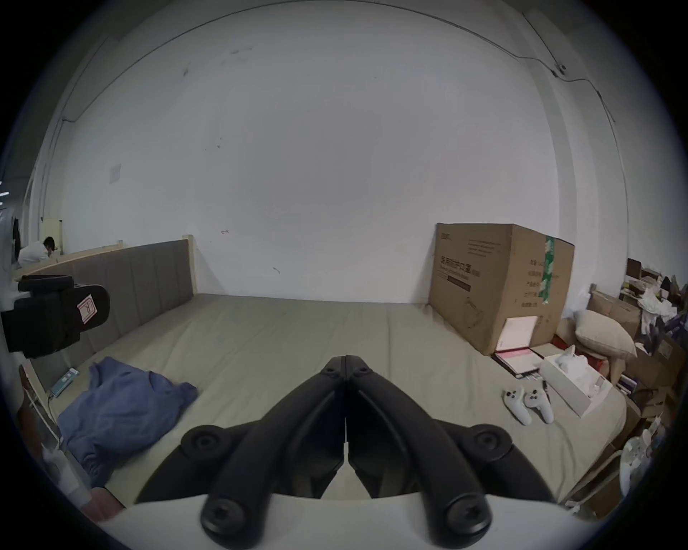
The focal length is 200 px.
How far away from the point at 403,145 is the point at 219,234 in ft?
3.97

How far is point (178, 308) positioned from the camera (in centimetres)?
85.0

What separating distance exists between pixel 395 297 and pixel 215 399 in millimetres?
1047

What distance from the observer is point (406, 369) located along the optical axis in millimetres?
570

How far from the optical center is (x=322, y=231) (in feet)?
3.60

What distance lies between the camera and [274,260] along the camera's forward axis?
44.18 inches

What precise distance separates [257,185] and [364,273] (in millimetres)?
801

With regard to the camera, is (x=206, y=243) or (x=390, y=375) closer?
(x=390, y=375)

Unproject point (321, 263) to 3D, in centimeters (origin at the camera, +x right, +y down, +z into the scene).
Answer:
(-12.6, -6.5, 113.7)

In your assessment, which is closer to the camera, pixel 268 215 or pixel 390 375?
pixel 390 375

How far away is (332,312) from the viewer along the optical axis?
1.00m

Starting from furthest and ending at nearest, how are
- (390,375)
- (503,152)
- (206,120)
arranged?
(503,152) → (206,120) → (390,375)

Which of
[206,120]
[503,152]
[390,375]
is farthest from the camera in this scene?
[503,152]

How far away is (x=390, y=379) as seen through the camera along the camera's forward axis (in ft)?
1.71

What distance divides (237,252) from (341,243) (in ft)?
2.04

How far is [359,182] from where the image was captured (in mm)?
1044

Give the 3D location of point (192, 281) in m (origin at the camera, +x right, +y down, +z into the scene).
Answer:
(-0.974, 0.043, 1.080)

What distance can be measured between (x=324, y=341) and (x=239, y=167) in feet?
3.50

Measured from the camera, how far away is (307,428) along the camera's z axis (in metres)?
0.06

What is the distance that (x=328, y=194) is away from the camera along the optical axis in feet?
3.46

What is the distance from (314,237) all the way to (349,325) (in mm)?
524

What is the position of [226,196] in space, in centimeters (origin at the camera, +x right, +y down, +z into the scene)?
(-69.5, -46.8, 102.5)
